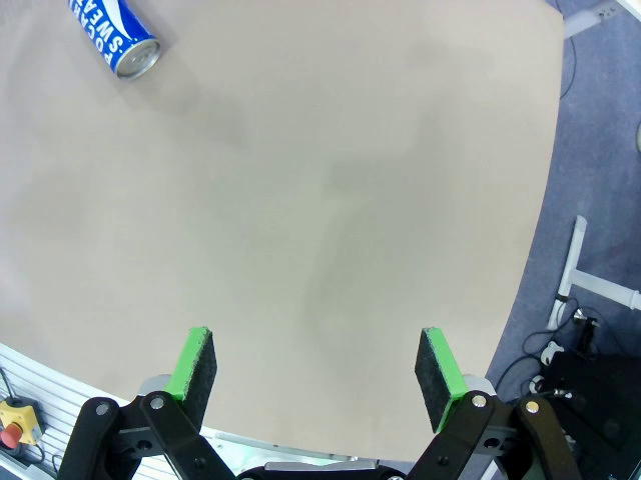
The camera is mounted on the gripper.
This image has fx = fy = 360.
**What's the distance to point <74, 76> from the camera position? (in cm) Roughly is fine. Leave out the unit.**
30

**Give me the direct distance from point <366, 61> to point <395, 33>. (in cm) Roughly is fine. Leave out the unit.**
5

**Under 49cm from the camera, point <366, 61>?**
Yes

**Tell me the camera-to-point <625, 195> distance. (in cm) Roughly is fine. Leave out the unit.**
126

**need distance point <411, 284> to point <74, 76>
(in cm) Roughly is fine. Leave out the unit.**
43

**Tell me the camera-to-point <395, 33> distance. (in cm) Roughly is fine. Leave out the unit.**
31

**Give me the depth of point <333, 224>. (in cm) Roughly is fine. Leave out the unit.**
34

